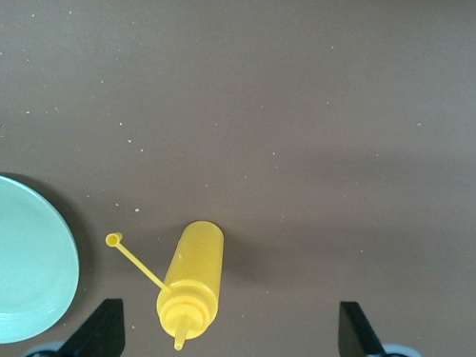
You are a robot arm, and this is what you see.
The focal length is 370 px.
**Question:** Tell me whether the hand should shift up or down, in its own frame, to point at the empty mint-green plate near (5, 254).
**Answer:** Down

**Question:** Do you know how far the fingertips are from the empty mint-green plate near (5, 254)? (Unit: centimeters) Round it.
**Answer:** 37 cm

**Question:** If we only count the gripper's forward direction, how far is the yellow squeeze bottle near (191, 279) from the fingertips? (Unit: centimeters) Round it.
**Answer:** 12 cm

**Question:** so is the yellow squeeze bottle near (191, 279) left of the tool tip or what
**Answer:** Yes

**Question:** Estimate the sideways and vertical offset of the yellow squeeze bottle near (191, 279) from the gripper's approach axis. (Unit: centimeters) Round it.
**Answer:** Left: 4 cm, down: 4 cm

